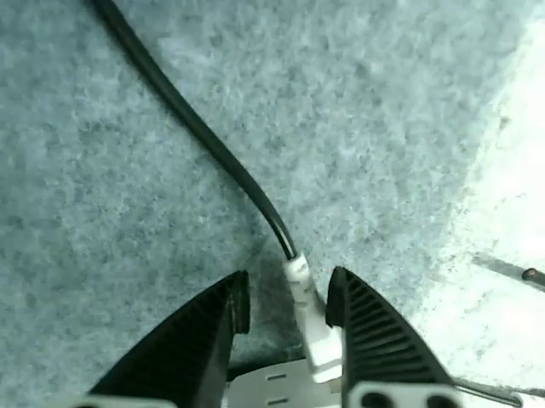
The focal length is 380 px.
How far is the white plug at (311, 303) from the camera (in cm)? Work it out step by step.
Real size: about 4.1 cm
Edge pixels: (298, 256), (332, 378)
Size in the image = sqrt((332 - 298)^2 + (378 - 256)^2) = 127 px
Distance = focal length * real size / size in the image = 380 * 4.1 / 127 = 12.3 cm
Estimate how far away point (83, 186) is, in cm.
12.0
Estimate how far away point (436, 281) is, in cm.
14.5
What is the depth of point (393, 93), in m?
0.119
